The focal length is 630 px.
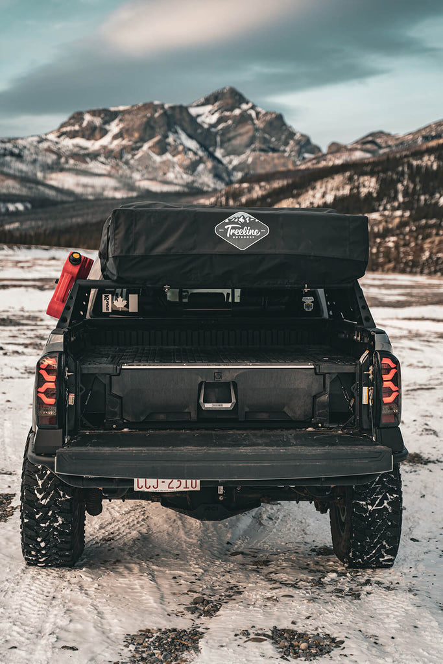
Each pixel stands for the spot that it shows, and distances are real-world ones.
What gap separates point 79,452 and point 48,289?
28810mm

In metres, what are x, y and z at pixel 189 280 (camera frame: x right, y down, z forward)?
(-0.23, -0.36, 4.41)

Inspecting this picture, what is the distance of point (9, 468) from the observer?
6.54 meters

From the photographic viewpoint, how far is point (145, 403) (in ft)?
13.6

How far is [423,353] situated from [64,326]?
1281cm

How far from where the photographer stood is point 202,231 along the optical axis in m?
4.34

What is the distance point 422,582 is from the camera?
4.16 meters

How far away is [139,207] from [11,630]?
9.39 feet

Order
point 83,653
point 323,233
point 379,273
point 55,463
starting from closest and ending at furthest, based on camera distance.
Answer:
1. point 83,653
2. point 55,463
3. point 323,233
4. point 379,273

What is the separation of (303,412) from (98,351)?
1.72 meters

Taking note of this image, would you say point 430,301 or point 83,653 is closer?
point 83,653

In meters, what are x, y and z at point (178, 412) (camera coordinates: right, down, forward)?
(-0.29, 0.53, 4.18)

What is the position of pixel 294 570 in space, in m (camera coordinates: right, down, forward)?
(0.51, 1.67, 4.42)

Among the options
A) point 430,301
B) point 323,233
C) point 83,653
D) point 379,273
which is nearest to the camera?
point 83,653

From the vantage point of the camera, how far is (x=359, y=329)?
4496 millimetres

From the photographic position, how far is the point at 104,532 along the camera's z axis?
5.11m

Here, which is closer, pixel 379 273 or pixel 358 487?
pixel 358 487

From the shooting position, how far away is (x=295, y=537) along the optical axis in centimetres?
515

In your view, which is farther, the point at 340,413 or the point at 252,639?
the point at 340,413

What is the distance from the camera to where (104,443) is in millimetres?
3840

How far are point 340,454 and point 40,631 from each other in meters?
1.93

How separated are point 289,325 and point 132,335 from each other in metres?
1.40

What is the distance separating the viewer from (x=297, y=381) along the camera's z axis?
418cm
